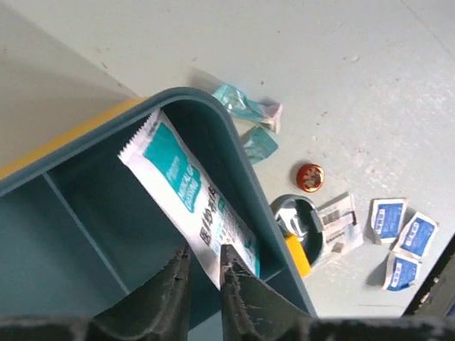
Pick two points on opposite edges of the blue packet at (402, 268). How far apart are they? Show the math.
Real size: about 4.0 cm
Opposite edges: (397, 291), (405, 256)
Size in the image = sqrt((405 - 397)^2 + (291 - 256)^2) = 36 px
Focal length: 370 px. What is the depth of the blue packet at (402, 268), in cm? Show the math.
Distance = focal length * real size / size in the image = 370 * 4.0 / 36 = 41.1 cm
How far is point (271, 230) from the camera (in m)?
0.183
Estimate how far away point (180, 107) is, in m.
0.161
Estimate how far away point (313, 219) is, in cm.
21.8
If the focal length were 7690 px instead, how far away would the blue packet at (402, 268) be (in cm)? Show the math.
Distance = focal length * real size / size in the image = 7690 * 4.0 / 36 = 854.4 cm
